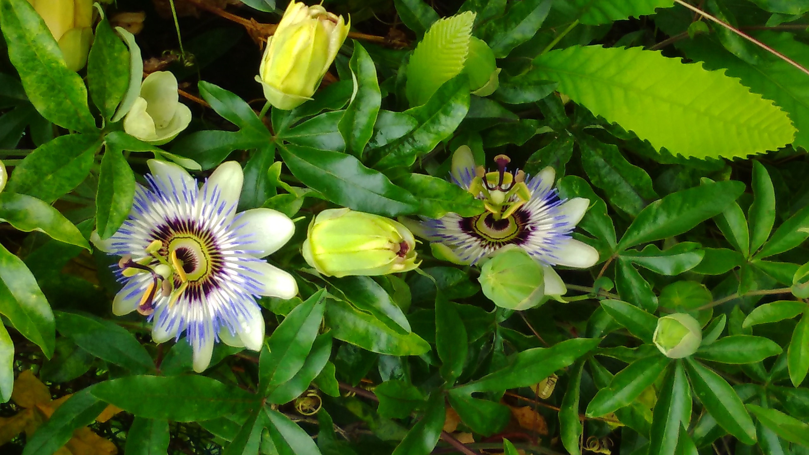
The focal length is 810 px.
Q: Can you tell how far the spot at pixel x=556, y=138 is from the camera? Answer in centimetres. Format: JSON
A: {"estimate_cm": 40.5}
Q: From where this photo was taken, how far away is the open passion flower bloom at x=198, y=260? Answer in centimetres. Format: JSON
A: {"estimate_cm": 35.2}
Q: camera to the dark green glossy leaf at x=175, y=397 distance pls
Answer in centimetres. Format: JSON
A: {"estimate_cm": 32.1}
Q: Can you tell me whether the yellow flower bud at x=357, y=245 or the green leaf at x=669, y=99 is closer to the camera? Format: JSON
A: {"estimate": "yellow flower bud"}
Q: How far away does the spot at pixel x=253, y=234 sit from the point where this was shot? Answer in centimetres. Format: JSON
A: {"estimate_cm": 31.7}
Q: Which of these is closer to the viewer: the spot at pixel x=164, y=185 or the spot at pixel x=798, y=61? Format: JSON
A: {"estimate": "spot at pixel x=164, y=185"}
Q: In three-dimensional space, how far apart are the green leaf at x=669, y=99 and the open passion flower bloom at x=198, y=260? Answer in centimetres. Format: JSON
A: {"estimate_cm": 22.1}
